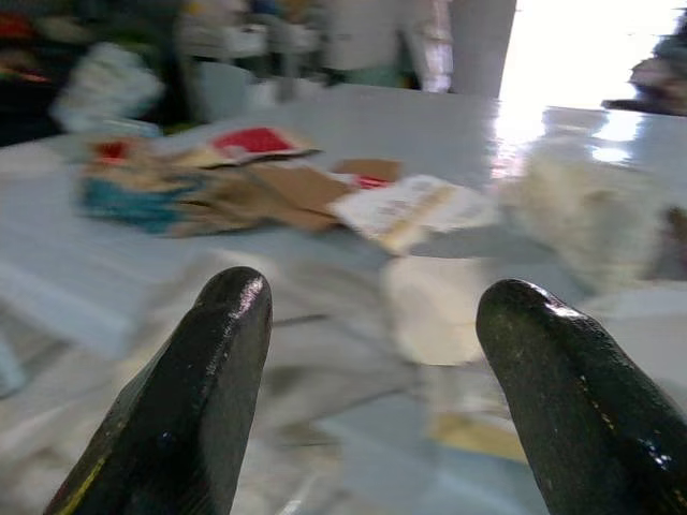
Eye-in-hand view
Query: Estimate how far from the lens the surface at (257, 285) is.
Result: 0.094 meters
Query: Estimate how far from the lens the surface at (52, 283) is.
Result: 0.270 meters
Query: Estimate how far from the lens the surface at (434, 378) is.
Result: 0.195 meters
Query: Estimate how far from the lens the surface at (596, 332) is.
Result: 0.074 meters
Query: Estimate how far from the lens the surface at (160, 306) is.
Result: 0.236 meters
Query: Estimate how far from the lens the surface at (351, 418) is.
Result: 0.183 meters
